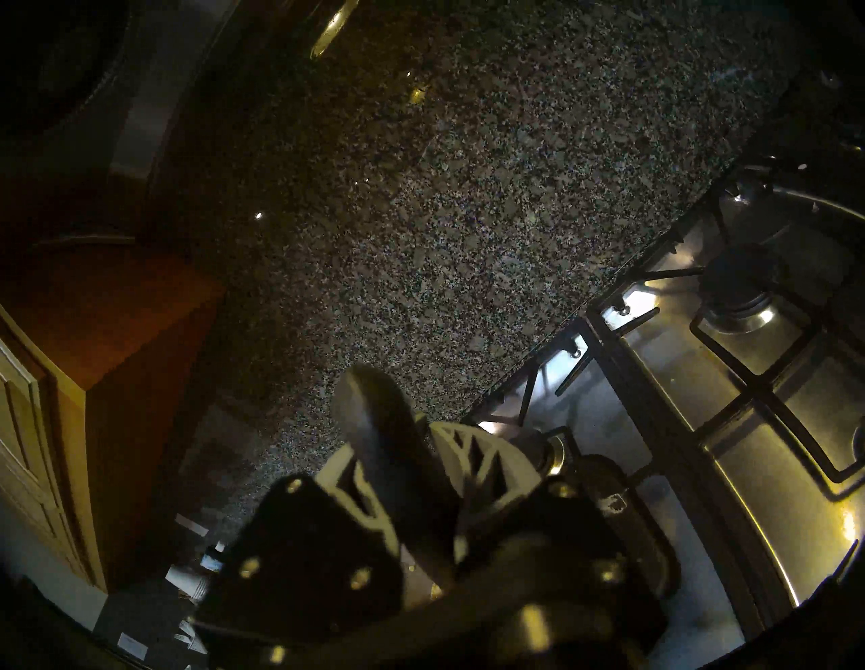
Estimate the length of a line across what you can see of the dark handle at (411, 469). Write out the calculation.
Real size: about 1.6 cm
Edges: (374, 490), (434, 457)
Size in pixels = sqrt((434 - 374)^2 + (490 - 457)^2) = 68 px
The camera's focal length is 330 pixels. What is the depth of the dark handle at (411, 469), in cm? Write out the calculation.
Depth = focal length * real size / size in pixels = 330 * 1.6 / 68 = 7.8 cm
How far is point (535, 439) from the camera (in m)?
0.381
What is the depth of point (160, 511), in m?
0.882
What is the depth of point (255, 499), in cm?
78.7
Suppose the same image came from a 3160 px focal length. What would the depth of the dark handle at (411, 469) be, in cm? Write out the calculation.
Depth = focal length * real size / size in pixels = 3160 * 1.6 / 68 = 74.4 cm
